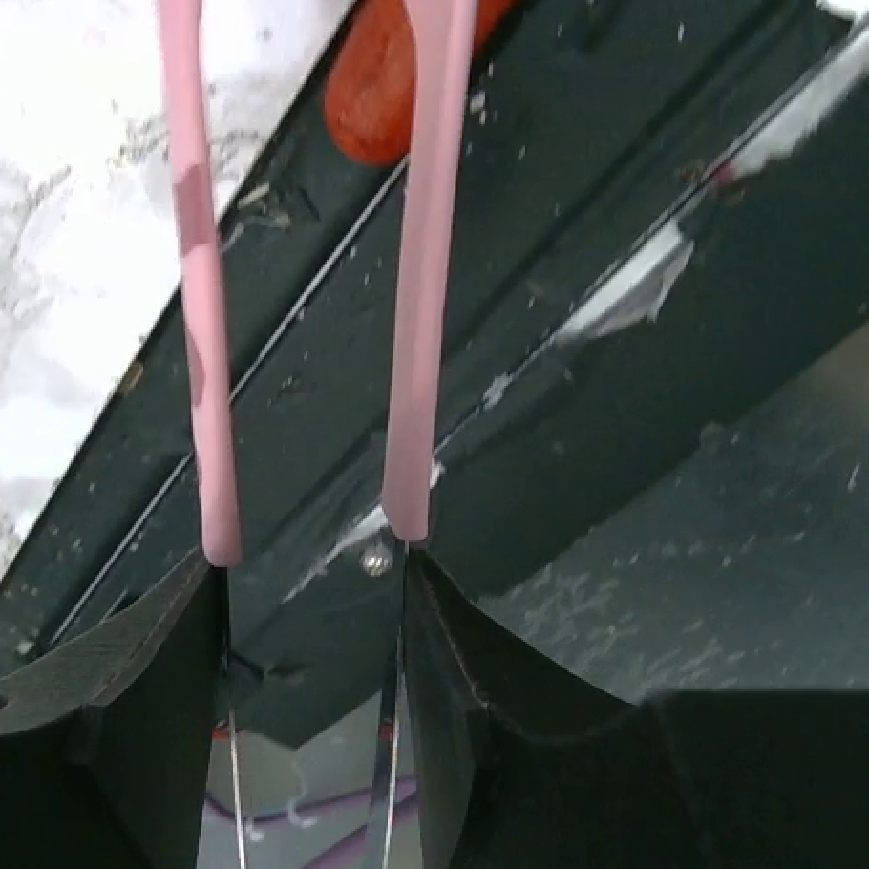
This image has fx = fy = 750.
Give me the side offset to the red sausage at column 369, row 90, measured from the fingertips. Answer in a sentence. The horizontal offset in the image from the tool tip to the red sausage at column 369, row 90 is 12mm right.
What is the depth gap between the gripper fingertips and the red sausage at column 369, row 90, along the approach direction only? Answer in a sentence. The along-axis distance from the fingertips to the red sausage at column 369, row 90 works out to 93mm.
